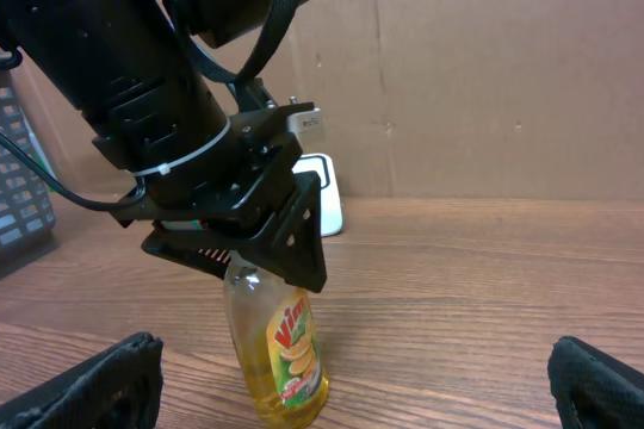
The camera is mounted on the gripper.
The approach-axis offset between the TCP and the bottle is 119 millimetres.
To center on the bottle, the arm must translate left.
